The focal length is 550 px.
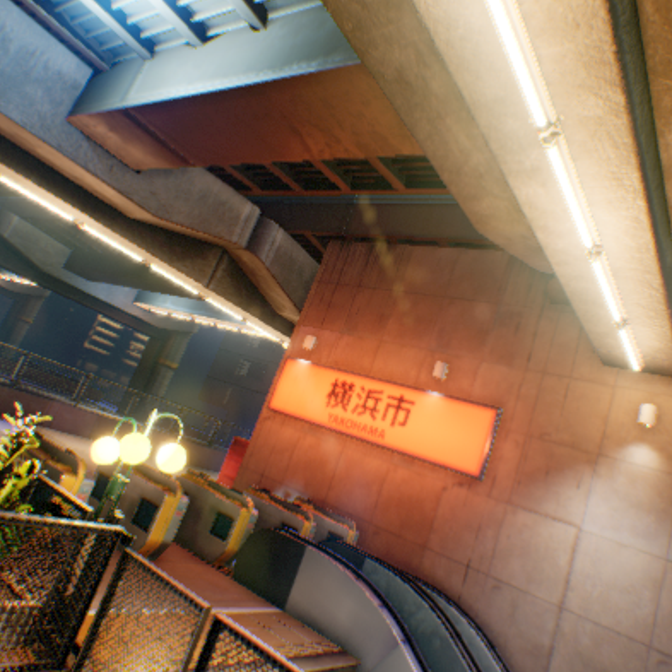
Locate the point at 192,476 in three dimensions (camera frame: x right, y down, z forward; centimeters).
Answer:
(-282, 275, 1103)

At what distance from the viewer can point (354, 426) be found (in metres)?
14.4

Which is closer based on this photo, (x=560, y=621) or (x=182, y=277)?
(x=560, y=621)

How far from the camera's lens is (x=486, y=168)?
748 cm

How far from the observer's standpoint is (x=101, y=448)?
571 centimetres

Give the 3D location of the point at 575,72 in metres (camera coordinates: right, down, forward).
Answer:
(2.09, -2.30, 4.61)

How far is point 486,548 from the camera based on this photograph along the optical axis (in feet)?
38.3

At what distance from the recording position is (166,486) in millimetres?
8958

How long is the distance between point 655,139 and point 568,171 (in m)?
1.03

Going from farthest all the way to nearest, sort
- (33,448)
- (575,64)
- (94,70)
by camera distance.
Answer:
(94,70) > (33,448) > (575,64)

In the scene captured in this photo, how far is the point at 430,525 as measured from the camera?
41.1ft

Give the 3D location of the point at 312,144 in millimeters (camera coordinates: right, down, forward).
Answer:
(-442, -3631, 10206)

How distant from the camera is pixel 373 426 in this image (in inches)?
553

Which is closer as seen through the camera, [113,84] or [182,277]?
[113,84]

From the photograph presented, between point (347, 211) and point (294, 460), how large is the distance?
816 cm

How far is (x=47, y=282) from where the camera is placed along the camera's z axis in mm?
35976

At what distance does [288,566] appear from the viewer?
903cm

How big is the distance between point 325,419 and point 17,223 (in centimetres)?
2722

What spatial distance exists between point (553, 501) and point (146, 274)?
963 inches

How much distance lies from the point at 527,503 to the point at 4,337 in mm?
61363

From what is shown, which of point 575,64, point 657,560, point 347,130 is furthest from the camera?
point 657,560

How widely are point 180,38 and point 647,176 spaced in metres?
9.66

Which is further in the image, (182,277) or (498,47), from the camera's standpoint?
(182,277)
